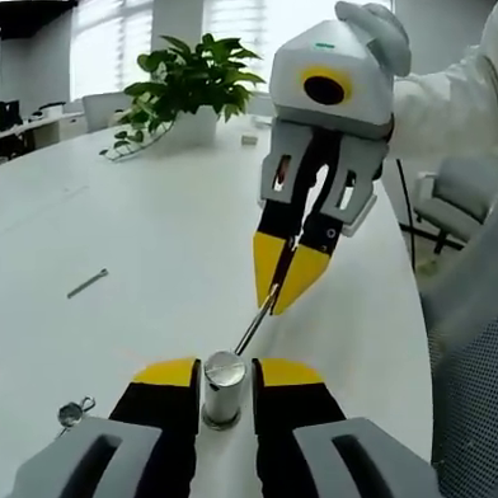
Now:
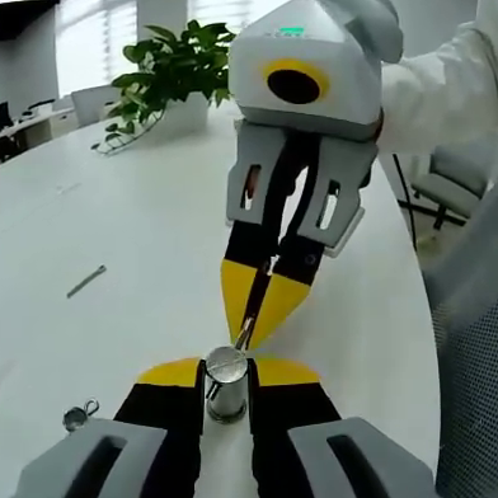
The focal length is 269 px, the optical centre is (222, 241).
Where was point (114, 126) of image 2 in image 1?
[124, 133]
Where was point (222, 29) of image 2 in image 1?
[236, 45]
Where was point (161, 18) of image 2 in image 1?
[176, 29]
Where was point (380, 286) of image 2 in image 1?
[377, 305]
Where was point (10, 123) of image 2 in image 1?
[20, 122]
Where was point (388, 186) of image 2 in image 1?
[391, 210]
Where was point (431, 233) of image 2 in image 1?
[431, 257]
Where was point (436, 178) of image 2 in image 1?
[438, 202]
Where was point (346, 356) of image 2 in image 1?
[340, 371]
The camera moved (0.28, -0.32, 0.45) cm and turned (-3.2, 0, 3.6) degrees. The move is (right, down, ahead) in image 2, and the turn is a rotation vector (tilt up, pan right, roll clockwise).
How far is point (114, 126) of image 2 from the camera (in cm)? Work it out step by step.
In image 1: (124, 133)
Lens distortion: too large to triangulate
Depth ≈ 61.5 cm
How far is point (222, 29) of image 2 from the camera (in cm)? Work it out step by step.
In image 1: (236, 45)
Lens distortion: too large to triangulate
Depth ≈ 57.9 cm
